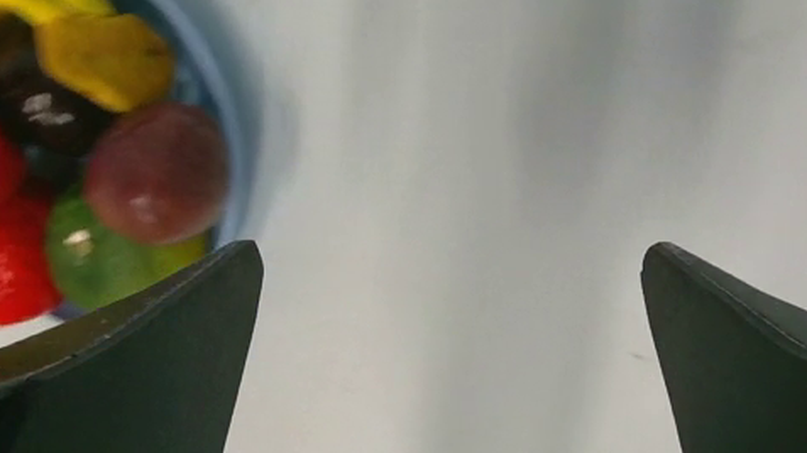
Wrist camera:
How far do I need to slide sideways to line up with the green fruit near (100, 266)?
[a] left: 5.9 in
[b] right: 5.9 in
[a] left: 5.9 in
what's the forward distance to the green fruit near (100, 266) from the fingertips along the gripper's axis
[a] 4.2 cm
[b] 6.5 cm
[b] 6.5 cm
